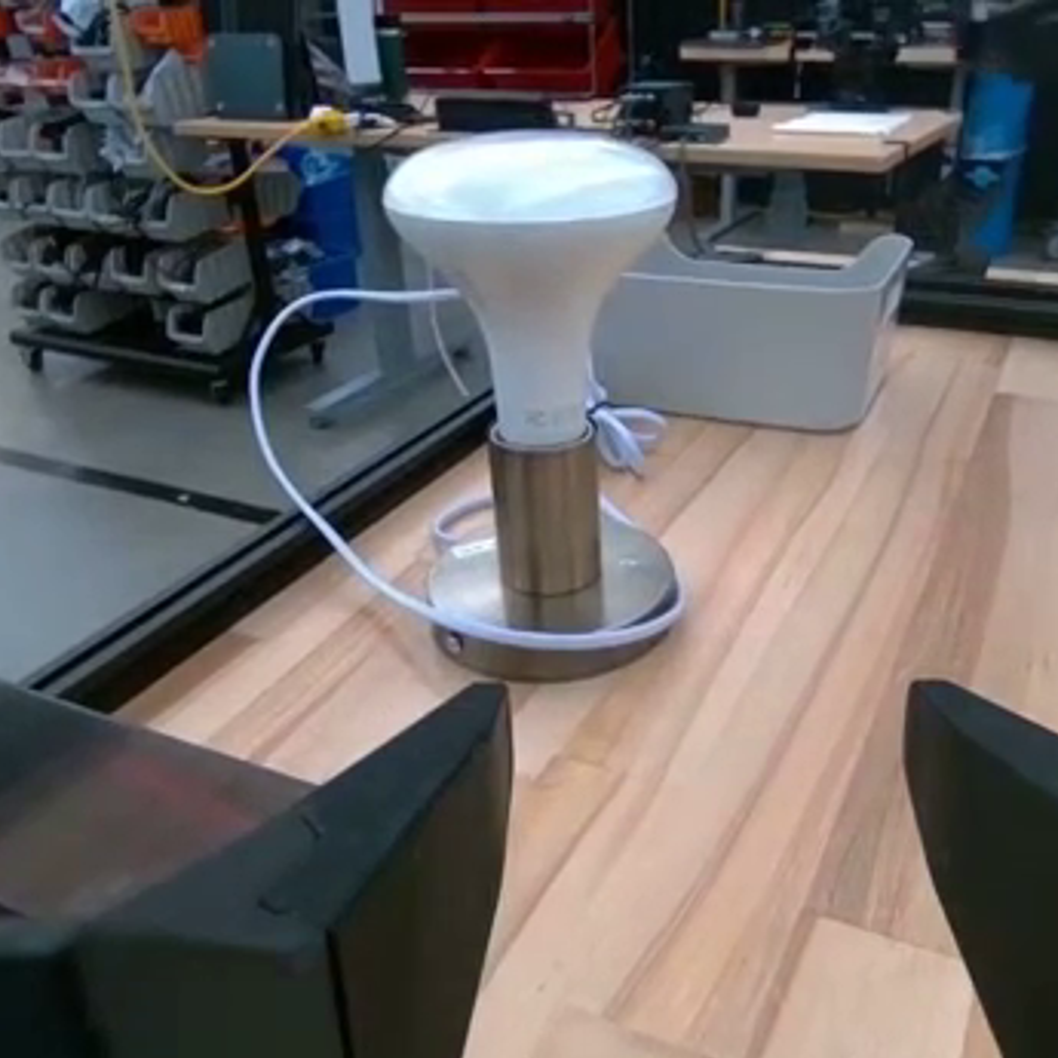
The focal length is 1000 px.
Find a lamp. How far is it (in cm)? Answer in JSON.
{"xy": [529, 213], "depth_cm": 29.2}
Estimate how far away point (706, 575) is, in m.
0.427
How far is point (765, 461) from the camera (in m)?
0.526
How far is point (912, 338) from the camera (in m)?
0.695
